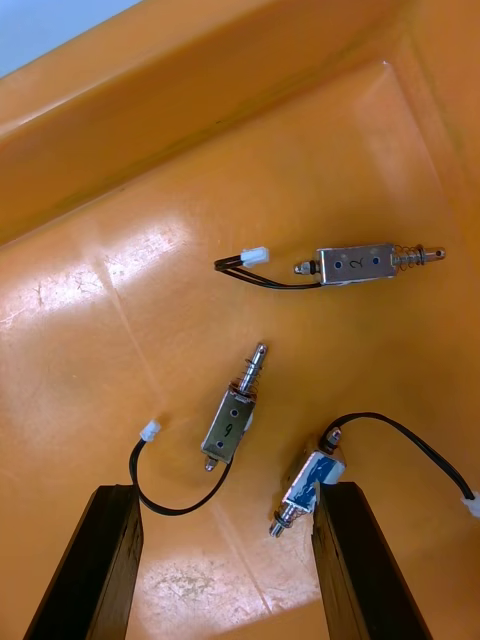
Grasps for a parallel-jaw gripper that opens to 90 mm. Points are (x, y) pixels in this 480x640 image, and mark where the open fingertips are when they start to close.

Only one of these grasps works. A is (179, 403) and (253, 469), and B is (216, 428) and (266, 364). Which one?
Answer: A

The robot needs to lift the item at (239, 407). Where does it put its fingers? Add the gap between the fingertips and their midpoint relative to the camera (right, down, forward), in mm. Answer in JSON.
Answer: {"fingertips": [[203, 379], [278, 414]], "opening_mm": 38, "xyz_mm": [5, 39, 177]}

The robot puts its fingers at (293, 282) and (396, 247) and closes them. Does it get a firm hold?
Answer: No

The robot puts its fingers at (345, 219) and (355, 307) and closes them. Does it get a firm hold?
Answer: Yes

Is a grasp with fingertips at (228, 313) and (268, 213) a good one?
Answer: Yes

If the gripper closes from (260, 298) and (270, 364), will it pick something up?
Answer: No

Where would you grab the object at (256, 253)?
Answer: [[235, 228], [246, 296]]

